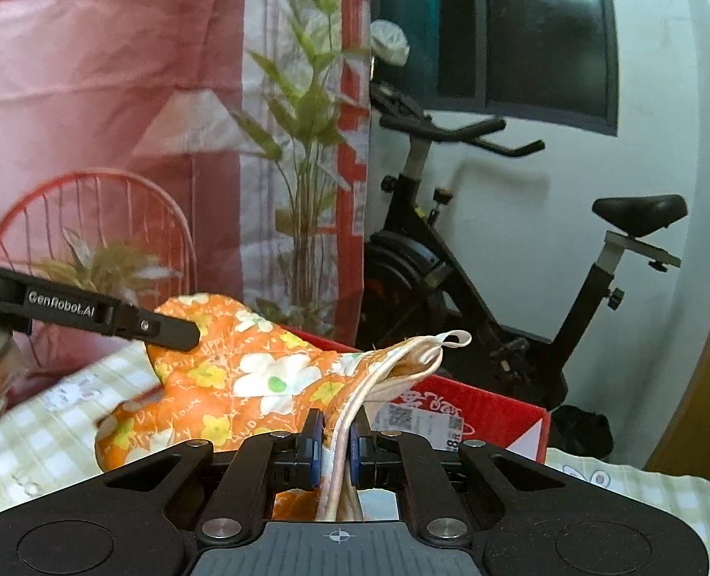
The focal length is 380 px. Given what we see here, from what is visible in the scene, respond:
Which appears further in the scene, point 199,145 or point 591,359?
point 591,359

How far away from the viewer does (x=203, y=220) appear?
0.687 meters

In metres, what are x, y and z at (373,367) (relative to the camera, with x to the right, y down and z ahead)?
(0.007, 0.031, 0.147)

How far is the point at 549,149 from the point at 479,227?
36.6 centimetres

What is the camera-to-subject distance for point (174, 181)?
615mm

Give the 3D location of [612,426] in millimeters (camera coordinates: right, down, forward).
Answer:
(895, 445, 1028)

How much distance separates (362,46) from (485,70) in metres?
0.590

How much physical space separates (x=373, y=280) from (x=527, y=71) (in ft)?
3.083

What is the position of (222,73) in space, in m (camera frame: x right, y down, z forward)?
(-0.243, -0.414, 0.614)

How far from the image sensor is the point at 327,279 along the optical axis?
998 millimetres

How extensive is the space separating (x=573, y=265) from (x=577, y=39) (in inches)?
31.46

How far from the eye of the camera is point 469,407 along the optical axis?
0.321 m

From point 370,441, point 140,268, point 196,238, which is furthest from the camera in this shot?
point 196,238

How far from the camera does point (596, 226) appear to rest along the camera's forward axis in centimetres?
98.2

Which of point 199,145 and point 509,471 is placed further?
point 199,145

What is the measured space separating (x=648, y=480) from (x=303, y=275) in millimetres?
830

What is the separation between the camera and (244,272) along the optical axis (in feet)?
2.626

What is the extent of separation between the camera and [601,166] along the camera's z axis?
93.0cm

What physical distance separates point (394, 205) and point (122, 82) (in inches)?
31.60

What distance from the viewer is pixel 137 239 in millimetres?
588

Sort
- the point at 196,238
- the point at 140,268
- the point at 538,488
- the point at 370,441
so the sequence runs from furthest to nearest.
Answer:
the point at 196,238, the point at 140,268, the point at 370,441, the point at 538,488

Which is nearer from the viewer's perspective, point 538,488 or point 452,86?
point 538,488

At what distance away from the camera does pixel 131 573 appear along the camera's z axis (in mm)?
36
